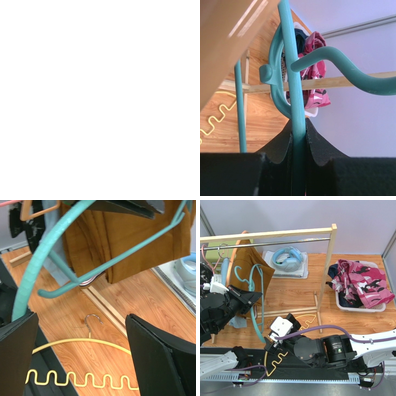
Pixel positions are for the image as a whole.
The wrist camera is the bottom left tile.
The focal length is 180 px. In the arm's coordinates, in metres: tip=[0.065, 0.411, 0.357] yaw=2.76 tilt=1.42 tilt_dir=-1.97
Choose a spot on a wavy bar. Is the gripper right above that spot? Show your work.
Wavy bar: pixel (81, 385)
Where the gripper would land: (60, 373)
Offset right in the image ≈ 0.054 m
Offset up in the image ≈ -0.027 m
Image right, in the arm's axes = (cos(yaw), sin(yaw)) = (cos(2.76), sin(2.76)) = (-0.928, 0.372)
Image up, in the arm's axes = (-sin(yaw), cos(yaw)) = (-0.372, -0.928)
Move = offset right × image right + offset up × image up = 0.054 × (-0.928, 0.372) + (-0.027) × (-0.372, -0.928) = (-0.040, 0.045) m
Target = tip + move = (0.065, 0.411) + (-0.040, 0.045) = (0.025, 0.456) m
Length of the move = √((-0.040)² + 0.045²) = 0.060 m
Lined up (within 0.02 m)? 0.060 ≥ 0.02, so no
